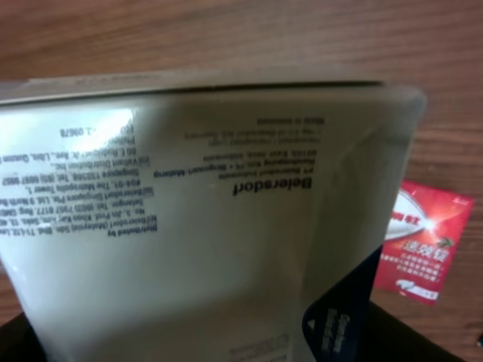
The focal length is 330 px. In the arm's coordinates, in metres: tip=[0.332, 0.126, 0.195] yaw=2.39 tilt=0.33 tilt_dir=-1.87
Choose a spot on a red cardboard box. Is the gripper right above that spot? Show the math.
Red cardboard box: at (430, 215)
Going straight down, the gripper lands at: (201, 299)
Gap right in the picture ≈ 0.146 m
Gap up in the picture ≈ -0.010 m (measured in the arm's xy plane; from this camera angle, the point appears above the landing spot)
Picture right, in the arm's axes = (cos(yaw), sin(yaw)) = (cos(2.39), sin(2.39)) = (-0.731, 0.683)
Picture up, in the arm's axes = (-sin(yaw), cos(yaw)) = (-0.683, -0.731)
Move = gap right × picture right + gap up × picture up = 0.146 × (-0.731, 0.683) + (-0.010) × (-0.683, -0.731) = (-0.100, 0.107) m
New position = tip + move = (0.332, 0.126) + (-0.100, 0.107) = (0.232, 0.233) m
Length of the move = √((-0.100)² + 0.107²) = 0.146 m
Lined up (within 0.02 m)? 0.146 ≥ 0.02, so no
